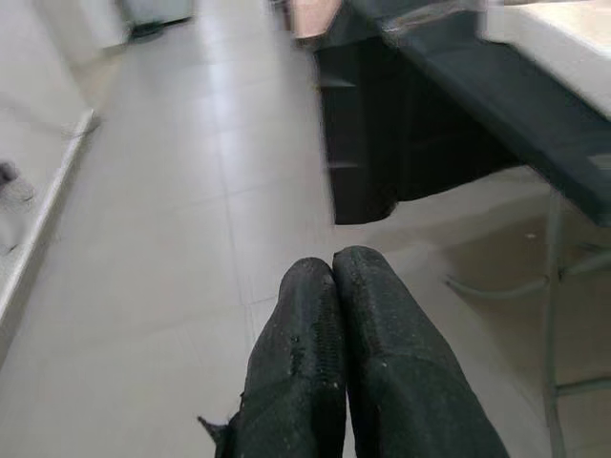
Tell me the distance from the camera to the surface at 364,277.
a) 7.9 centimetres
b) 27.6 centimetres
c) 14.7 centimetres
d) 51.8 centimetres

a

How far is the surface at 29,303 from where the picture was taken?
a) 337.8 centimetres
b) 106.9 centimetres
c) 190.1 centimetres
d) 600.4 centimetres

b

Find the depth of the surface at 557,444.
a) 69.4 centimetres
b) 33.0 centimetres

a

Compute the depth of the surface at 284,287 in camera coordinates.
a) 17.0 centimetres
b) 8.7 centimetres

b

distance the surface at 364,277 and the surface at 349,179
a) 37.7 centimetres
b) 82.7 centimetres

b

